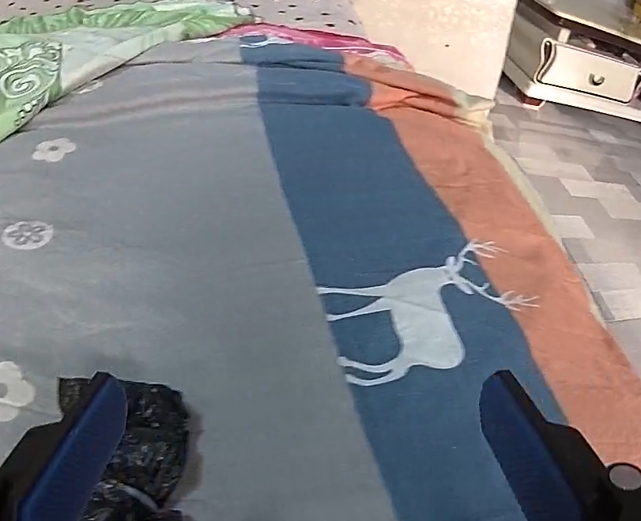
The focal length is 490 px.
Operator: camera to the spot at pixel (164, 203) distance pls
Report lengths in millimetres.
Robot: 395 mm
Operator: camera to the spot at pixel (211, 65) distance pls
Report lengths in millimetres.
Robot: 580 mm
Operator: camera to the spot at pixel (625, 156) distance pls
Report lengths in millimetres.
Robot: 1754 mm
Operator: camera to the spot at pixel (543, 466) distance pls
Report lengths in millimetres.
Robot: 81 mm
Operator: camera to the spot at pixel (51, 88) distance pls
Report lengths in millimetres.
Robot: 496 mm
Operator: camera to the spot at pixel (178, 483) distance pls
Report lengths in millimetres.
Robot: 238 mm
